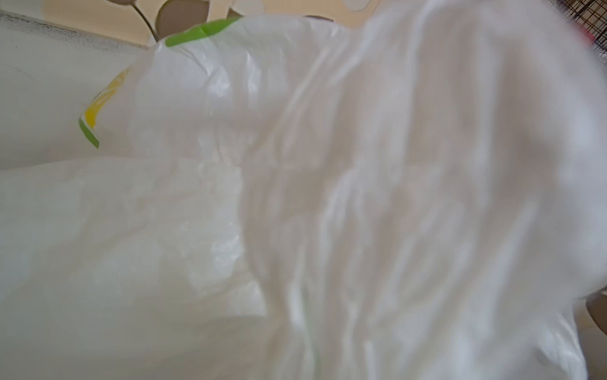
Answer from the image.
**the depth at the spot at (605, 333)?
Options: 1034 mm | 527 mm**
527 mm

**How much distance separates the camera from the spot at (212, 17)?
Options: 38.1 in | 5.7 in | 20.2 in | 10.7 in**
20.2 in

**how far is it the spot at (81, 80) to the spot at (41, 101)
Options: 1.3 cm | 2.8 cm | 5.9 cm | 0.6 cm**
5.9 cm

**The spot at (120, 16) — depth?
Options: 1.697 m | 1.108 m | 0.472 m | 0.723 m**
0.472 m

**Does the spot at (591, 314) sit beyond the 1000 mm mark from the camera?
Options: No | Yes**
No

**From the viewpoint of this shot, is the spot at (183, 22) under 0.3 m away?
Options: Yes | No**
No

